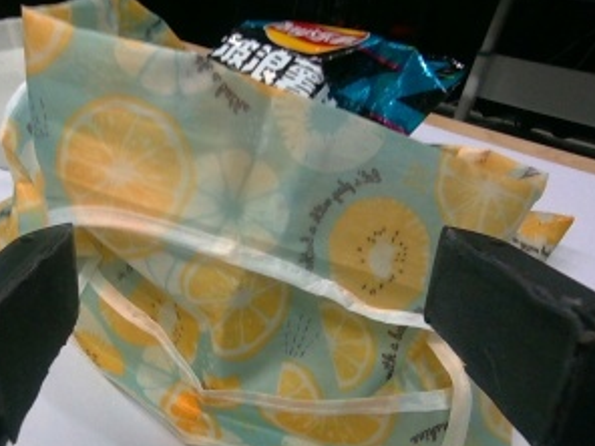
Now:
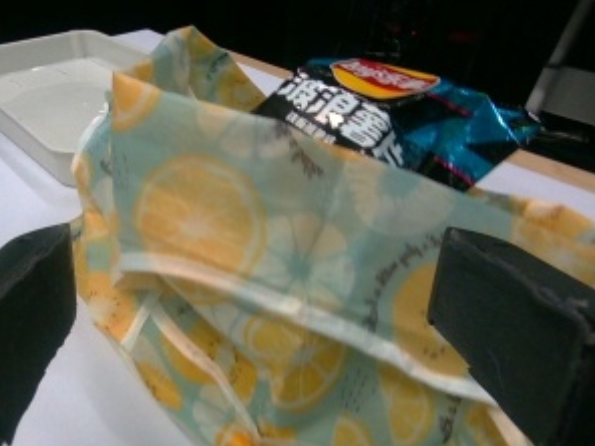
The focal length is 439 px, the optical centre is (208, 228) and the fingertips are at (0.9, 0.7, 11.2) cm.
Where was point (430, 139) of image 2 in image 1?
[364, 94]
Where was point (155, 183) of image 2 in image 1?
[76, 128]
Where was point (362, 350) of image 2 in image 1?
[300, 287]
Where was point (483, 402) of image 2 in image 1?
[421, 332]
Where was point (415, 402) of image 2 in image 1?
[358, 342]
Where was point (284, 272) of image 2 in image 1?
[216, 211]
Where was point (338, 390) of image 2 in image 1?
[282, 336]
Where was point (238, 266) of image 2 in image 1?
[167, 208]
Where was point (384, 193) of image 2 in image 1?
[313, 129]
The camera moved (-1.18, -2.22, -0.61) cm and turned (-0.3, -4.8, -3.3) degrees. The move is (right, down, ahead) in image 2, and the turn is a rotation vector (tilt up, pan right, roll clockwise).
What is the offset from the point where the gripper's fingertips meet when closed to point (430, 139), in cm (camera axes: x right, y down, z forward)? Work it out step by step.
In image 1: (364, 94)
Lens distortion: small
Without the rotation = (364, 94) rotated by (0.3, 4.8, 3.3) degrees = (415, 97)
Shift in y = 97 - 139 = -42 px
Pixels from centre = 97 - 228 = -131 px
Depth = (focal length * move down - pixels from centre * move ahead) / shift = (439 * (-2.22) - (-131) * (-0.61)) / (-42) = (-974.58 - 79.91) / (-42) = -1054.49 / (-42) = 25.1 cm
Right of the camera ~ 12.9 cm
Down from the camera ~ -5.1 cm
From the fingertips = (right, down, depth) - fingertips = (12.9, -5.1, 25.1) - (0.9, 0.7, 11.2) = (12.0, -5.8, 13.9) cm
Between the fingers? no
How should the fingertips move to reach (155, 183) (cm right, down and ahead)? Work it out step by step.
In image 1: (76, 128)
Lens distortion: small
Without the rotation = (76, 128) rotated by (0.3, 4.8, 3.3) degrees = (121, 121)
Shift in y = 121 - 183 = -62 px
Pixels from centre = 121 - 228 = -107 px
Depth = (focal length * move down - pixels from centre * move ahead) / shift = (439 * (-2.22) - (-107) * (-0.61)) / (-62) = (-974.58 - 65.27) / (-62) = -1039.85 / (-62) = 16.8 cm
Right of the camera = (x - centre x) * depth / focal length = (155 - 208) * 16.8 / 439 = -2.0 cm
Down from the camera = (y - centre y) * depth / focal length = (183 - 228) * 16.8 / 439 = -1.7 cm
From the fingertips = (right, down, depth) - fingertips = (-2.0, -1.7, 16.8) - (0.9, 0.7, 11.2) = (-2.9, -2.4, 5.6) cm
Between the fingers? no
